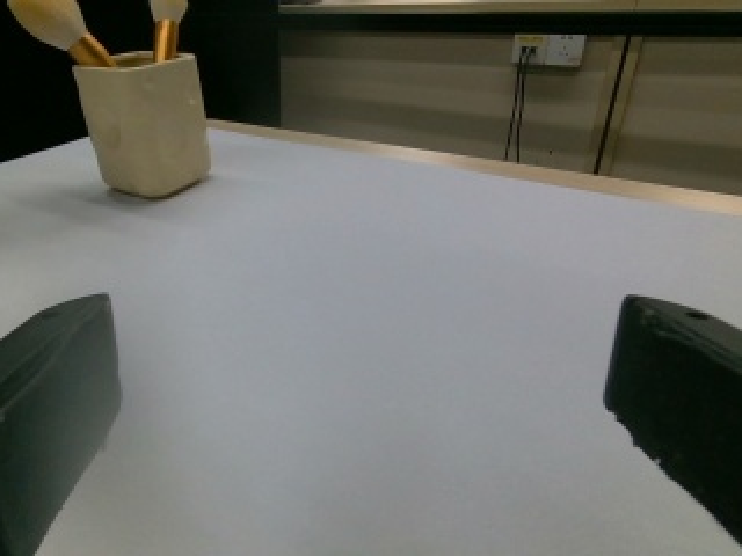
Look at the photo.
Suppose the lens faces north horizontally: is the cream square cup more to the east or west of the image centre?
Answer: west
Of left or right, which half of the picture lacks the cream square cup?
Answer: right
